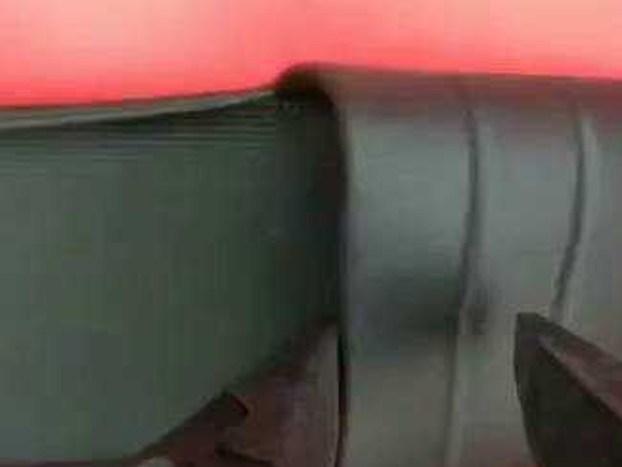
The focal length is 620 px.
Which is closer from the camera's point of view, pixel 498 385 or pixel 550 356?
pixel 550 356

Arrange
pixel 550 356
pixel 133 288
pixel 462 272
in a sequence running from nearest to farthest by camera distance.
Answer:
pixel 550 356
pixel 462 272
pixel 133 288

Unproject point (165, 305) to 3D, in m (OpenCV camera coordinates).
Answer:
(-0.031, 0.015, 0.136)

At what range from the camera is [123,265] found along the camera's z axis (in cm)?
13.5

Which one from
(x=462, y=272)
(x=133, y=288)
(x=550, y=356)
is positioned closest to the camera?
(x=550, y=356)

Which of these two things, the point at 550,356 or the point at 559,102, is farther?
the point at 559,102

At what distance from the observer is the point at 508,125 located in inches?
4.23

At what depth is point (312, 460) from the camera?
0.08 m

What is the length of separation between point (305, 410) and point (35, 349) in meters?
0.10

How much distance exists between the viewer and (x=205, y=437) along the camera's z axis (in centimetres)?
6.6

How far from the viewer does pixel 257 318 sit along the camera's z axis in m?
0.13

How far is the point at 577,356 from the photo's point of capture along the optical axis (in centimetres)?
8.4

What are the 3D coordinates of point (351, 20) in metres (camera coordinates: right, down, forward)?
(0.009, -0.048, 0.139)

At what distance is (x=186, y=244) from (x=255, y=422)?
0.217 ft

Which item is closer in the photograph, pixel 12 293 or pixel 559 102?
pixel 559 102

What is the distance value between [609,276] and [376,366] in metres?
0.05

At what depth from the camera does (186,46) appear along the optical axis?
13.6cm

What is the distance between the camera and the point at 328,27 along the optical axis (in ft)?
0.46

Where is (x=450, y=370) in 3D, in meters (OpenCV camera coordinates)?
(0.027, 0.027, 0.119)

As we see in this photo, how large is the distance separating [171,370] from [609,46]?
135mm

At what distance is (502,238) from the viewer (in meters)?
0.11

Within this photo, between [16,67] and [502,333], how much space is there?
0.373ft

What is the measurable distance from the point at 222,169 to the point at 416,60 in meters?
0.05
